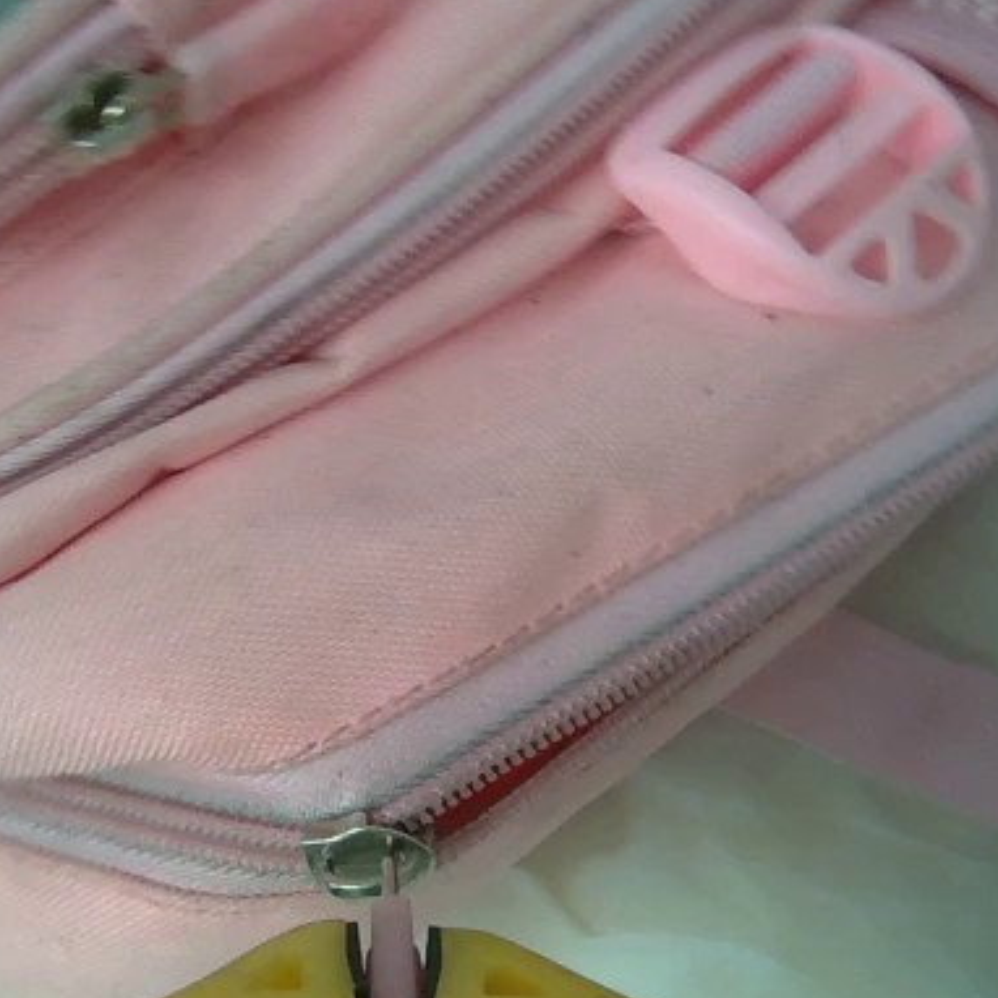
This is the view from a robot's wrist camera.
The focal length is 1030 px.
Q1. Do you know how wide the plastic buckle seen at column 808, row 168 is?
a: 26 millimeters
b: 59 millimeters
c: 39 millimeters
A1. c

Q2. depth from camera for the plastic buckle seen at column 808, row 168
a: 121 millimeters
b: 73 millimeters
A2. a

